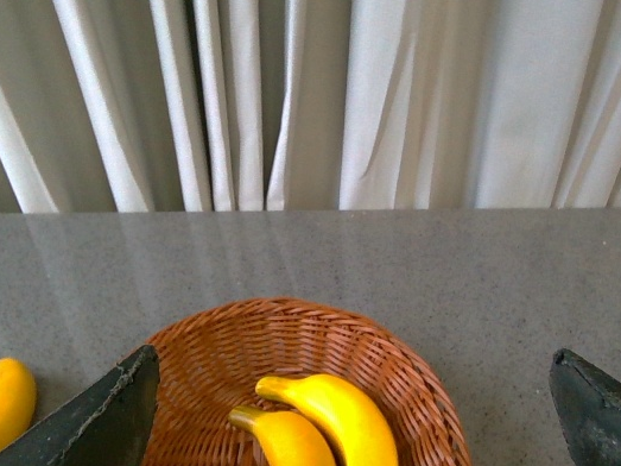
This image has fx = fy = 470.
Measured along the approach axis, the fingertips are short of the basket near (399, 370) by 17 cm.
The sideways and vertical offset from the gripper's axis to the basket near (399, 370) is 5 cm to the right and 16 cm down.
